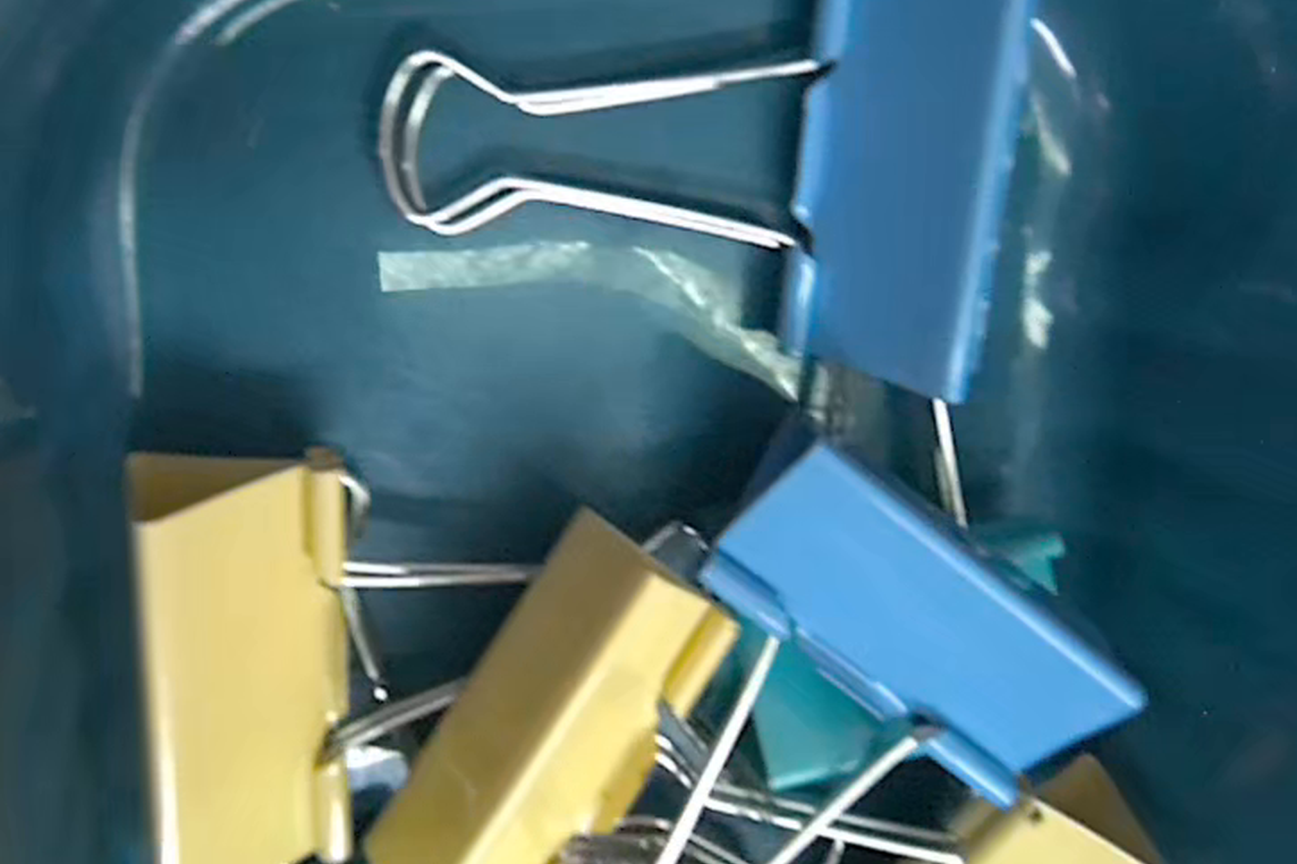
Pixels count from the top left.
The longest measurement of the blue clip at x=834, y=566 is around 54 mm.
The estimated width of the blue clip at x=834, y=566 is 26 mm.
The camera is separated from the blue clip at x=834, y=566 by 152 mm.
